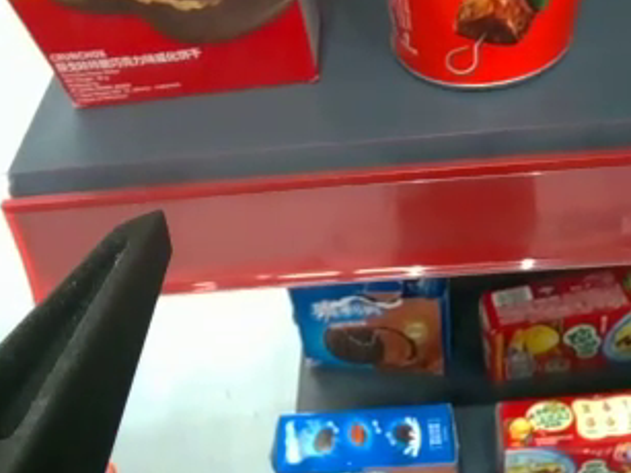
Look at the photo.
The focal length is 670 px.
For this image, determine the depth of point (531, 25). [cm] Point (531, 25) appears at a camera distance of 22.0 cm.
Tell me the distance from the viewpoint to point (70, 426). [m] Relative to the camera, point (70, 426) sits at a depth of 0.090 m.
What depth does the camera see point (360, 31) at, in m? Point (360, 31) lies at roughly 0.269 m from the camera.
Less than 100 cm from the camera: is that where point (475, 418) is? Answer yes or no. yes
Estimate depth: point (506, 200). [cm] The estimated depth of point (506, 200) from the camera is 22.1 cm.
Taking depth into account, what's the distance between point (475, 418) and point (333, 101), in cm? Straight-line distance, point (475, 418) to point (333, 101): 40.4 cm.
